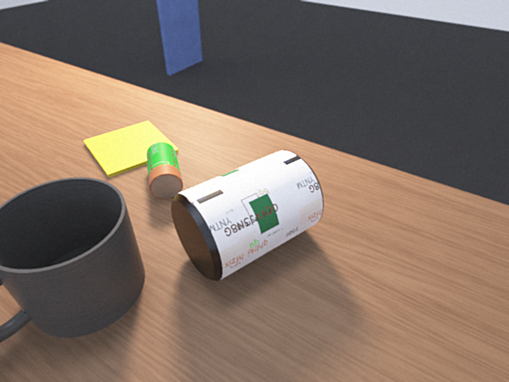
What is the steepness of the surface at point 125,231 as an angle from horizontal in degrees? 90
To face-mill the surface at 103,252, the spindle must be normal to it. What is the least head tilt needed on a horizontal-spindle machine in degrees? 0
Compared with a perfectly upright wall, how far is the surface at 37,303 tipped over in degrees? 0
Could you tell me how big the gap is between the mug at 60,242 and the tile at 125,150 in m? 0.10
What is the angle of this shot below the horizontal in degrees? 40
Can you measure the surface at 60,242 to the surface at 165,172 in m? 0.11
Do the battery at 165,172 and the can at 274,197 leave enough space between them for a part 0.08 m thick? No
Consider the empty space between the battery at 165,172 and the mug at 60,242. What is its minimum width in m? 0.06
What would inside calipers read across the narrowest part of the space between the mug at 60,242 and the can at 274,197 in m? 0.03
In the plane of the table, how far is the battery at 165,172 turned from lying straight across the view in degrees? 73
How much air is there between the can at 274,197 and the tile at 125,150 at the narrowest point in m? 0.13
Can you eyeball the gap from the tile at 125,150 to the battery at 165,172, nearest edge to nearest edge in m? 0.01
